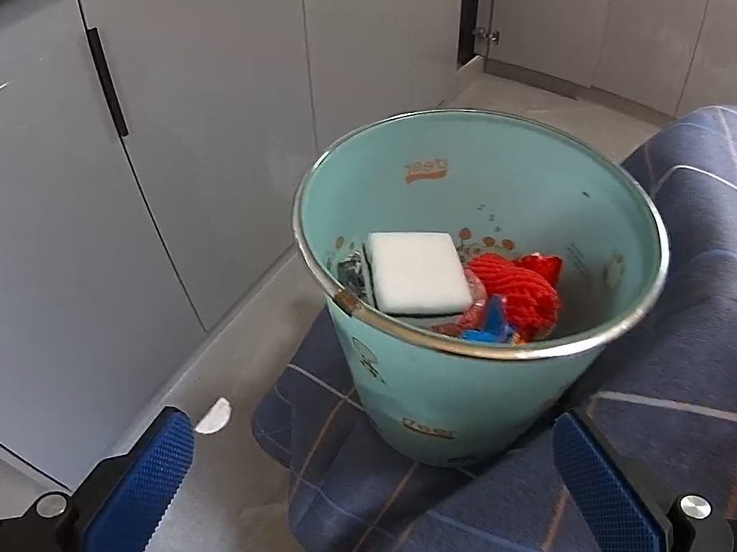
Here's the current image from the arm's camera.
Q: For grasp planning: is the width of the white sponge block at x=417, y=273 more than 0.04 meters?
(A) Yes
(B) No
A: (A)
Q: In camera-relative terms, what left/right, up/down and forward/back movement carries the white sponge block at x=417, y=273 to the position of the teal bin at x=506, y=184?
(A) left by 0.084 meters, up by 0.076 meters, forward by 0.086 meters
(B) left by 0.084 meters, down by 0.076 meters, forward by 0.086 meters
(C) right by 0.084 meters, down by 0.076 meters, forward by 0.086 meters
(D) right by 0.084 meters, up by 0.076 meters, forward by 0.086 meters
A: (D)
